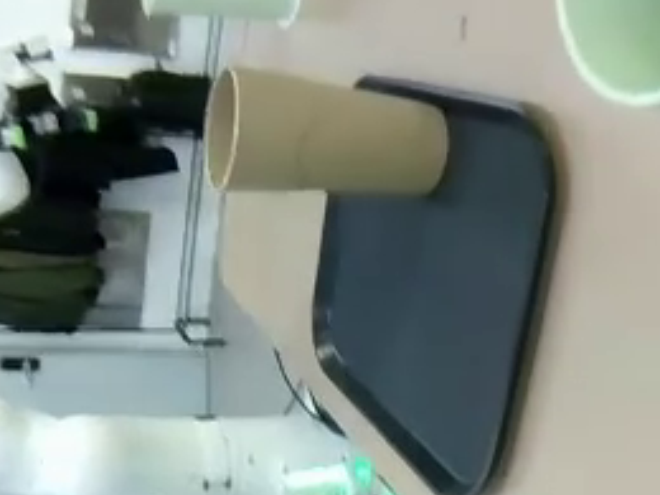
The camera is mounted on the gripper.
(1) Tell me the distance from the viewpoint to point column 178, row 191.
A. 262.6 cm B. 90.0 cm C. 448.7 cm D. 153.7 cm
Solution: C
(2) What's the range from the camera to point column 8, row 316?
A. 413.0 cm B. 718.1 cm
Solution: A
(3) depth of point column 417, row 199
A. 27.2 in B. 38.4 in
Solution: A
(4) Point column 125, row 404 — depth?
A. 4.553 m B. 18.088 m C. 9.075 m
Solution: A
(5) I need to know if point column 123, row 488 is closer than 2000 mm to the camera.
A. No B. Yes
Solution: B
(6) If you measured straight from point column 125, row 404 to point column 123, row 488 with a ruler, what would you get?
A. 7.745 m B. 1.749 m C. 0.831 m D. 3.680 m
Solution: D
